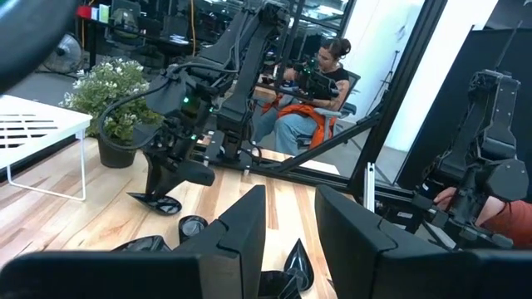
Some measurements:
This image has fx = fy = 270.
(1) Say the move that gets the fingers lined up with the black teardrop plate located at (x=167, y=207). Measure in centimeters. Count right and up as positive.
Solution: -19.7, -21.0
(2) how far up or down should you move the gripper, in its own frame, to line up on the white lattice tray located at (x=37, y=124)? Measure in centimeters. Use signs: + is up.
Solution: -3.1
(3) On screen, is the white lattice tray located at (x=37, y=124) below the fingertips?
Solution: no
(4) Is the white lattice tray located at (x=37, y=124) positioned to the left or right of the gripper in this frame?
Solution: left
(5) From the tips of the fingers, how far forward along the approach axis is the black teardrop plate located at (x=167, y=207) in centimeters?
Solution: 33.6
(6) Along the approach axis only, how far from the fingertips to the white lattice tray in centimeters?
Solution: 25.1
